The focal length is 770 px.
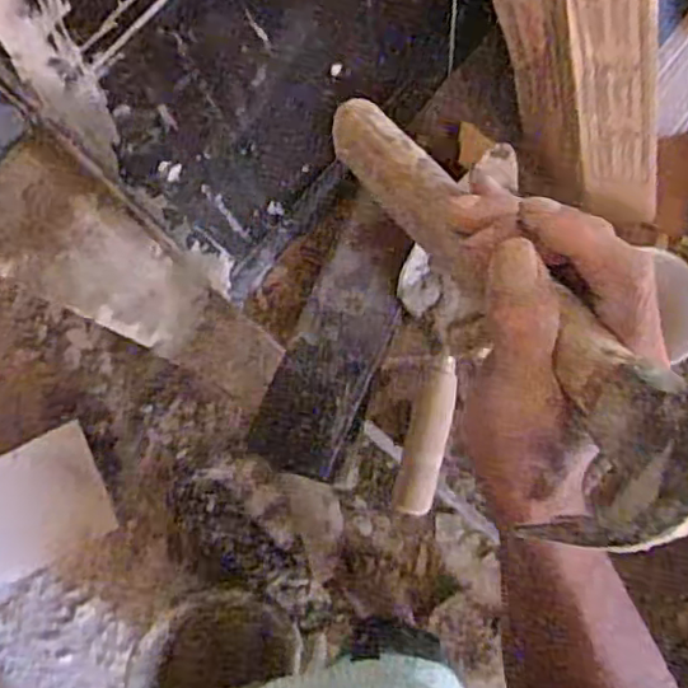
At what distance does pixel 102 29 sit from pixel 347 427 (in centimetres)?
40.7

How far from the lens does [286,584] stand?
4.543ft

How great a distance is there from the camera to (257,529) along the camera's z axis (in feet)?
4.605

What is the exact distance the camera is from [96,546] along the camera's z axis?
55.07 inches

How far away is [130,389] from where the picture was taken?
1.452 meters

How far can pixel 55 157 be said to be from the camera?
364mm

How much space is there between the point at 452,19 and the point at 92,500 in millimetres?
1079

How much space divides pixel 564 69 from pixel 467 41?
0.579ft

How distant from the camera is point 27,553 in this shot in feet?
4.644

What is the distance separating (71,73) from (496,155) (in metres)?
0.378

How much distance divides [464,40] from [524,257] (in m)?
0.487

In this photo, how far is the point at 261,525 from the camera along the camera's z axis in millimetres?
1405

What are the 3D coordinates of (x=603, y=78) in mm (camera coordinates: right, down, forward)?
(180, -184, 509)

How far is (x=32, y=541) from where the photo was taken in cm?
141.2

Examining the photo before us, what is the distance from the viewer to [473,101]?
27.94 inches

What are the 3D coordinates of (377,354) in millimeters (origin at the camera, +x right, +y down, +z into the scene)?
(30, 6, 655)

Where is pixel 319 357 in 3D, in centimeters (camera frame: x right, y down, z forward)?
(-1.9, 0.9, 65.7)

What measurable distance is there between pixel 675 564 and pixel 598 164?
337 millimetres
